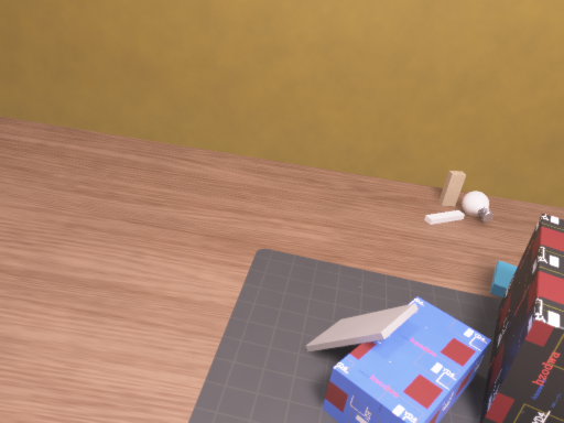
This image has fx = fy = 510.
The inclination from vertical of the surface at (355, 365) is 90 degrees.
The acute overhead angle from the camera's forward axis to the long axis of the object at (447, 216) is 60 degrees.
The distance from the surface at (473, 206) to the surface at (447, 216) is 42 millimetres.
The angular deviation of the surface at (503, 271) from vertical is 89 degrees.
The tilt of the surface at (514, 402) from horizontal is 90 degrees.
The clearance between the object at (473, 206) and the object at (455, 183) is 9 millimetres.
